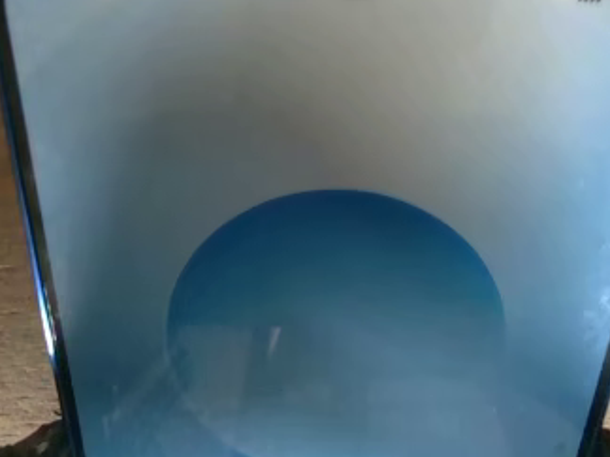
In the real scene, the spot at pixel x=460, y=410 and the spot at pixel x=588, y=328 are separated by 0.021 m, point to point.
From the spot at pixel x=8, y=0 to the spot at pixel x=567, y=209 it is 0.068 m.
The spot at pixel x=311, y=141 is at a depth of 0.072 m.
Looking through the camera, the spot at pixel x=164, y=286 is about 0.080 m away.
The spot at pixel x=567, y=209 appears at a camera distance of 0.072 m.
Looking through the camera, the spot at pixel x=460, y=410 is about 0.085 m away.
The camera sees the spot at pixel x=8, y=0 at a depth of 0.068 m.
